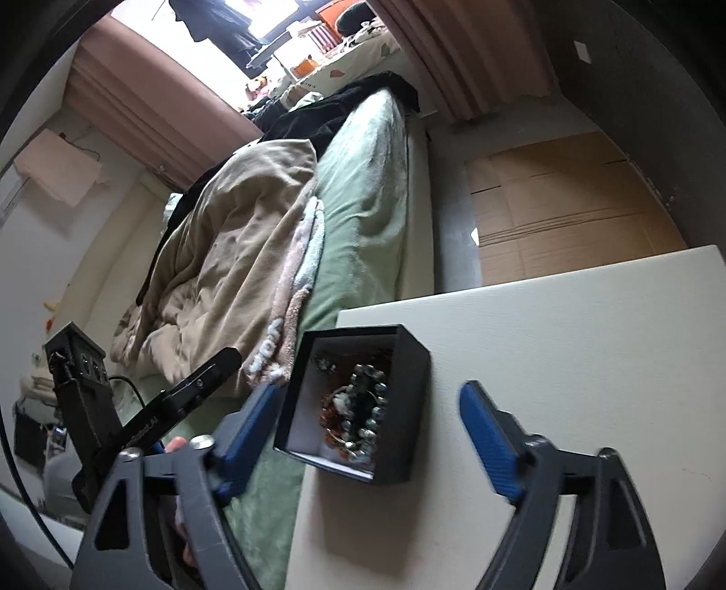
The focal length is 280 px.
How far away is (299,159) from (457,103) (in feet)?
3.38

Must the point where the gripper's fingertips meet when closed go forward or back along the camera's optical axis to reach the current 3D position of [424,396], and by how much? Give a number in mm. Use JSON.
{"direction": "forward", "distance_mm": 96}

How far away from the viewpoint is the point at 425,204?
80.5 cm

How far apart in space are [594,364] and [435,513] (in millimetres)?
164

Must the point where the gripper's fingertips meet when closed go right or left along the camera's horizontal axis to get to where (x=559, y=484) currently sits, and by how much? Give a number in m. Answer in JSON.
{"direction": "right", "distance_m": 0.045}

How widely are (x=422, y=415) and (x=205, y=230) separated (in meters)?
0.62

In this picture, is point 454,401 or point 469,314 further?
point 469,314

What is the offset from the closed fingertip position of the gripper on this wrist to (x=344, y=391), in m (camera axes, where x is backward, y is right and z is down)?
(-0.107, -0.020, 0.032)

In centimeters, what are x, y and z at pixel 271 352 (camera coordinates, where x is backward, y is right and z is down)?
(-33.5, -12.0, 5.0)

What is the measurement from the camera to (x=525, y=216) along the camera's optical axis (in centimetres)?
75.5

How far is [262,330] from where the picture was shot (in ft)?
1.17

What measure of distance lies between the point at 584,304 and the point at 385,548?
0.26 metres

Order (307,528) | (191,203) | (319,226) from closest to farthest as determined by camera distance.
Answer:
(307,528)
(319,226)
(191,203)

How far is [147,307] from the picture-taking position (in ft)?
2.42

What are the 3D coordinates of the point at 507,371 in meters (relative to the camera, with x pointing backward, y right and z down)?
(-0.196, 0.110, 0.046)

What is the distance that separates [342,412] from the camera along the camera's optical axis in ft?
0.75

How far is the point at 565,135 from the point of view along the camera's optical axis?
30.23 inches

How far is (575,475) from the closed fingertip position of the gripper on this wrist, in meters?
0.10

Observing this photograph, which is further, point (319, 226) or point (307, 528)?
point (319, 226)

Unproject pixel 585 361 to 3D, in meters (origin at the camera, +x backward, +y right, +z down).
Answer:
(-0.160, 0.163, 0.037)

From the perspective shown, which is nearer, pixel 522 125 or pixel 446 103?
pixel 522 125

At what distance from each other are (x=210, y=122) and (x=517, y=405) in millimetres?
1999

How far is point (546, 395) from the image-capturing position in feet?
0.55

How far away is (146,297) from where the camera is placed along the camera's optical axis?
71.8 cm

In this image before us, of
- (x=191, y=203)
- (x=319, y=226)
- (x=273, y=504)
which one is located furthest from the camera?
(x=191, y=203)

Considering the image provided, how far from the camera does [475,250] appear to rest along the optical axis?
0.82m
